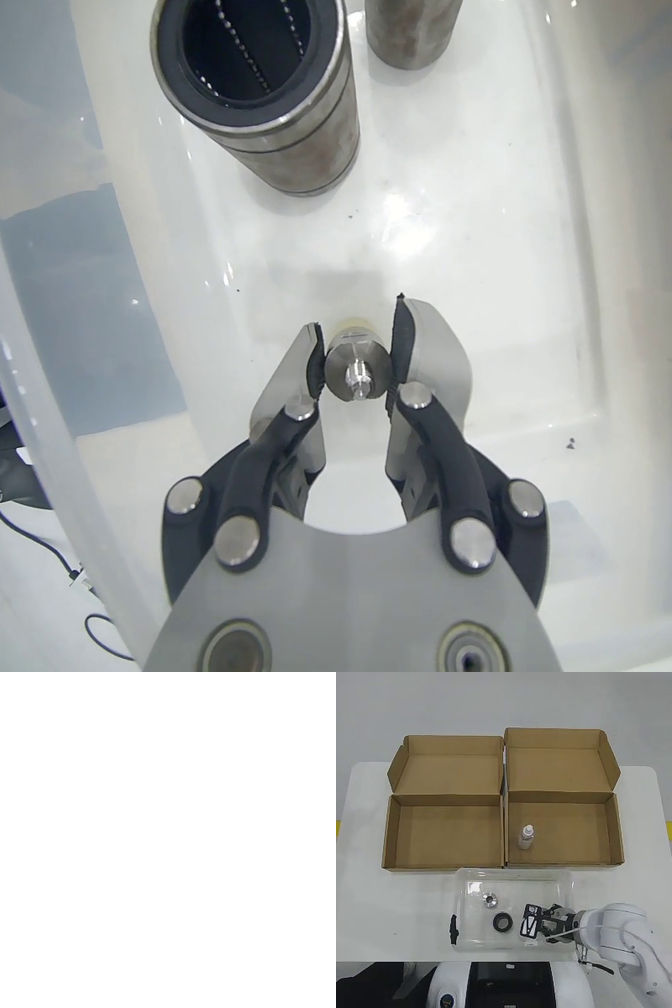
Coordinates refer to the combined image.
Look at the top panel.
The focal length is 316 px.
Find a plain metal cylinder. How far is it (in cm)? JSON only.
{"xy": [412, 24], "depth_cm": 10.8}
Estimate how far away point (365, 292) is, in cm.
15.6
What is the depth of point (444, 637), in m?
0.045
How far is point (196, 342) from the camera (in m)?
0.163
